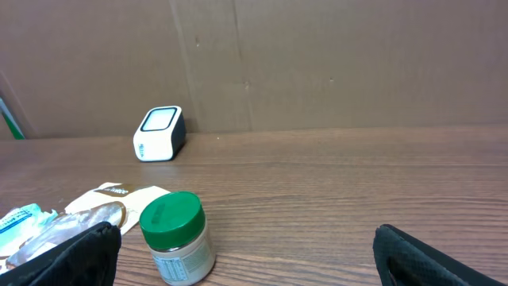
Quick check: width of the green lid? (Unit: cm) Tell me briefly. -> Best guess: 6.2 cm.
